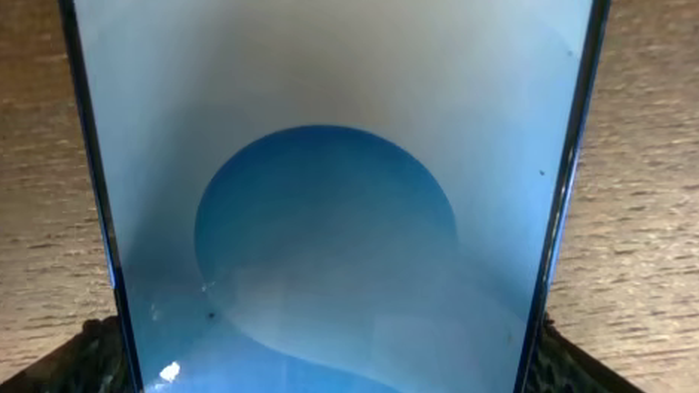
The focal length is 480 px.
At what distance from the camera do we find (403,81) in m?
0.07

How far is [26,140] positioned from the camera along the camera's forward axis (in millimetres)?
85

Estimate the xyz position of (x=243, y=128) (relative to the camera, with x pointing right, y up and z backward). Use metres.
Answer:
(-0.016, 0.010, -0.072)

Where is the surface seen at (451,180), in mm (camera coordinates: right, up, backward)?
(16, 2, -76)

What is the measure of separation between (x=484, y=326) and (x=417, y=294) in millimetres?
14

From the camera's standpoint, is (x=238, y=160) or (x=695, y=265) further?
(x=695, y=265)

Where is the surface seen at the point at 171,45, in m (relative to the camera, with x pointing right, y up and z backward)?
(-0.025, 0.021, -0.067)

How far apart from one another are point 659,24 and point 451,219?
0.04 m

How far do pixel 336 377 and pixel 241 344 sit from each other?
1.8 cm

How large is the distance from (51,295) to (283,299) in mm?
53

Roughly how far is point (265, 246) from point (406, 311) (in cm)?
2.7

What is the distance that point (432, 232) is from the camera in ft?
0.26

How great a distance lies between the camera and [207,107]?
7.1 cm

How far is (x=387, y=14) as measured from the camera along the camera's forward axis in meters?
0.07

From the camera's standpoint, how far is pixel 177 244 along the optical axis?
0.261 feet

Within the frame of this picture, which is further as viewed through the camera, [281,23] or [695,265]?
[695,265]

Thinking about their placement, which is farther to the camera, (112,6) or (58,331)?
(58,331)

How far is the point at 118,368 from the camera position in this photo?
3.39 inches

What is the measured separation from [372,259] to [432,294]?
0.01 meters

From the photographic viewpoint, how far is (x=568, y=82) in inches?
2.73

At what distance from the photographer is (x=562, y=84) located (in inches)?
2.73
